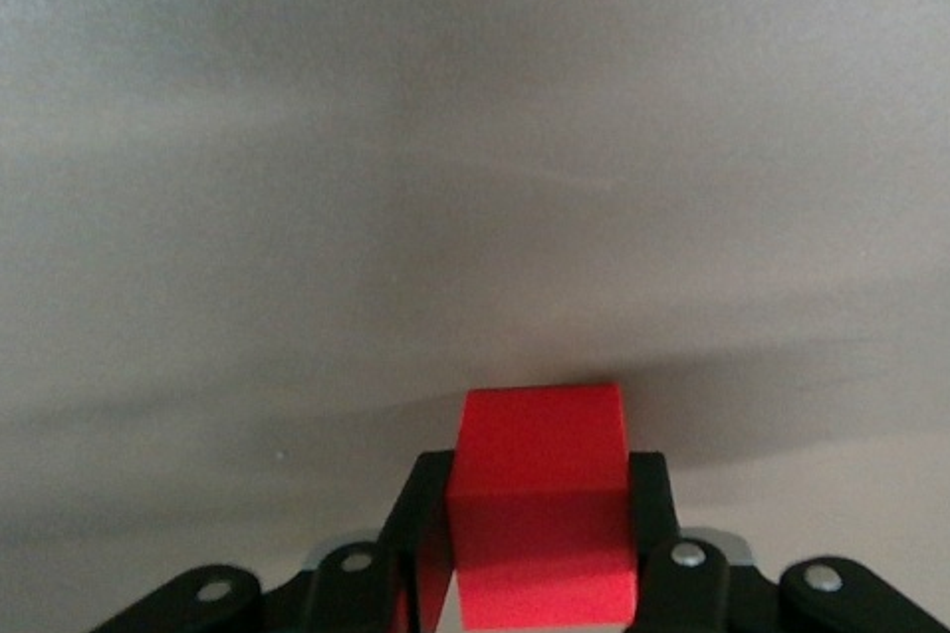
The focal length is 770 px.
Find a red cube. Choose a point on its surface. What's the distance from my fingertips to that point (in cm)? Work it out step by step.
Where the fingertips would meet: pixel (541, 493), depth ≈ 16.4 cm
Red cube: pixel (540, 487), depth ≈ 14.4 cm
Forward = object depth − fingertip depth = 14.4 − 16.4 = -2.0 cm
Right of the fingertips ≈ 0.1 cm
Down from the fingertips ≈ -0.8 cm
Straight-line distance = √(forward² + right² + down²) = √((-2.0)² + 0.1² + (-0.8)²) = 2.2 cm
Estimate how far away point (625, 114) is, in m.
0.15
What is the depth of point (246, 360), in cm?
16.9
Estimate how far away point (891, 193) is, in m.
0.16
